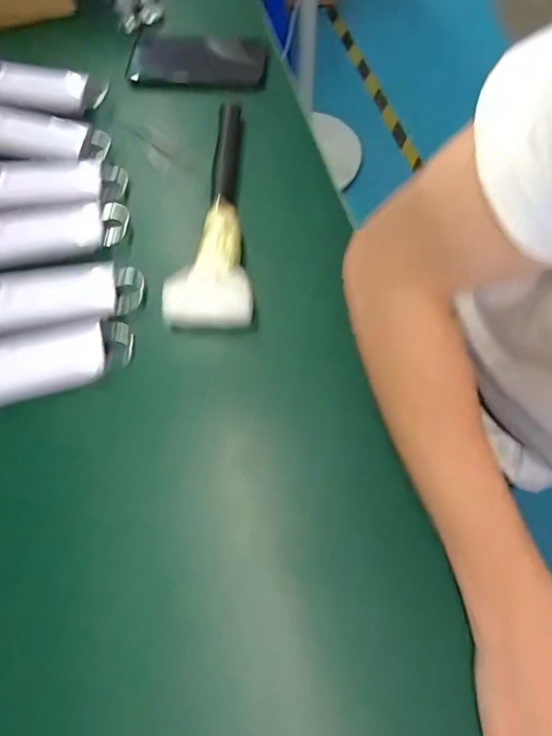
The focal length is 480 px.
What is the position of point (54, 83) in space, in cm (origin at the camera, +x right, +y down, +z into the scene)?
(-24.7, -31.8, 48.0)

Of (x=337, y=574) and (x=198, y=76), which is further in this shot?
(x=337, y=574)

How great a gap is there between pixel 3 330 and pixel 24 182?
0.154m

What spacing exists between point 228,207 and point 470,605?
0.347 meters

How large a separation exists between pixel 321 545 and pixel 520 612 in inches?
18.60

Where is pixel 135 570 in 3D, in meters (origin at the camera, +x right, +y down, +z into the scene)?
(-0.193, 0.263, 0.709)

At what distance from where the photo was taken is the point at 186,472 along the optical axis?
0.782 metres

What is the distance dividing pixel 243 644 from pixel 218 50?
75.4 cm

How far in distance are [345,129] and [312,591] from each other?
1.372 metres

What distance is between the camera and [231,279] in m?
0.393

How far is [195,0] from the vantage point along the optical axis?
1.798ft

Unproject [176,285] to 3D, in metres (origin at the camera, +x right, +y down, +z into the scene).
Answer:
(-0.083, -0.072, 0.389)

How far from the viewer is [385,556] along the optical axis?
0.766m

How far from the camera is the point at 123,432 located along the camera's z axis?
0.768 m

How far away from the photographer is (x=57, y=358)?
0.384 metres

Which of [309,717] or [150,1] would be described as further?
[309,717]

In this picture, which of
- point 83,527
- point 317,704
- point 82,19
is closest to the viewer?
point 82,19

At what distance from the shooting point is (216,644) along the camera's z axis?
0.677 meters

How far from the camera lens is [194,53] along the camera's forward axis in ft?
1.778

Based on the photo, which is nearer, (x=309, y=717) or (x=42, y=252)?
(x=42, y=252)

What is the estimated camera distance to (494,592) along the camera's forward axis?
32.3 cm

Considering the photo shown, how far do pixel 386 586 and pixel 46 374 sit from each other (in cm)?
57.6

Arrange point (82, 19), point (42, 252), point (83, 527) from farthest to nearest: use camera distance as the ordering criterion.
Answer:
point (83, 527) → point (82, 19) → point (42, 252)
